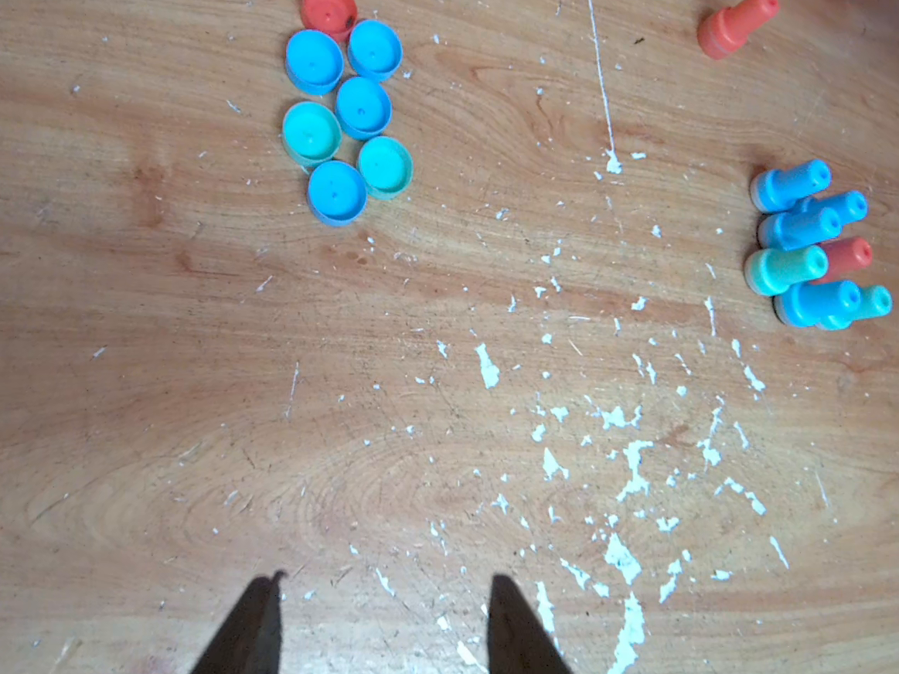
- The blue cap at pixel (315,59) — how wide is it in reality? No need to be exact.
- 3 centimeters
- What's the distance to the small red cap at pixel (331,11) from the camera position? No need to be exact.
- 25 centimeters
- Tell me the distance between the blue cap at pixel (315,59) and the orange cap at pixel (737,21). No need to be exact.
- 27 centimeters
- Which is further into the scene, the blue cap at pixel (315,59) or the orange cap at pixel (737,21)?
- The orange cap
